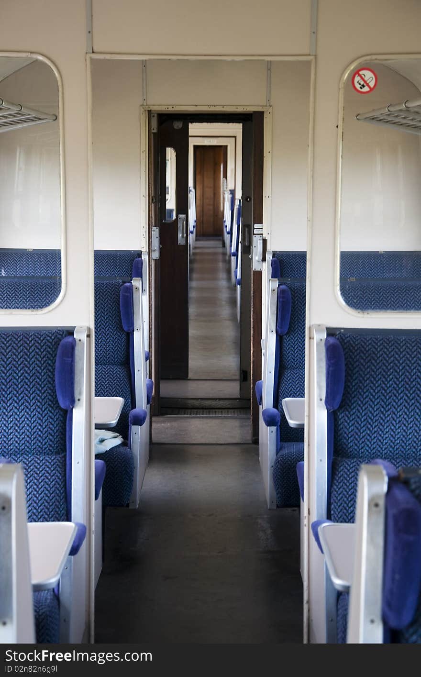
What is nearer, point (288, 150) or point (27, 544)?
point (27, 544)

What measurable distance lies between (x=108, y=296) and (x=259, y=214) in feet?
4.58

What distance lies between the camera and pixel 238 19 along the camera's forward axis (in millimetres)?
2295

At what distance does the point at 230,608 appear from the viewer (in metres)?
2.86

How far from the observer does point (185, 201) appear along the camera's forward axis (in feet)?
19.6

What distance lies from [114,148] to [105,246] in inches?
23.9

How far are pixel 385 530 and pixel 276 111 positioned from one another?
3.72 meters

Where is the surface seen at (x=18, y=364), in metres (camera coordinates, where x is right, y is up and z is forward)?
(-0.57, -0.08, 2.31)

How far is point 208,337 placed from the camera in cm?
850

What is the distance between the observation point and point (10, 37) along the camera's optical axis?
2.26m

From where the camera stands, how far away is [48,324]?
2428 mm

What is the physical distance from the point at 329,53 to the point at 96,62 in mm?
2734

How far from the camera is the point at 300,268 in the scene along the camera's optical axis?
167 inches

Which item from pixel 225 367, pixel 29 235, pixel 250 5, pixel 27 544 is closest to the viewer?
pixel 27 544

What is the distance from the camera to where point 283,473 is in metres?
3.59

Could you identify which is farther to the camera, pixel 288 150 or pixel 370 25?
pixel 288 150

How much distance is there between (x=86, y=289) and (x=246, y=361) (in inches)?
127

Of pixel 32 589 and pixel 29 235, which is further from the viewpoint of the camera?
pixel 29 235

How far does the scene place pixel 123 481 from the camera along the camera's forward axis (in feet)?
11.3

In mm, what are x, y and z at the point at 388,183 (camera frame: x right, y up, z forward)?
(744, 649, 3232)

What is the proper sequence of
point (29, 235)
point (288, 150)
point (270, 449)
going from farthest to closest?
point (288, 150) > point (270, 449) > point (29, 235)

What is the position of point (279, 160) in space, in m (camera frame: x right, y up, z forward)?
(0.41, 1.06, 4.61)

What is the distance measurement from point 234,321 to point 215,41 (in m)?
7.26
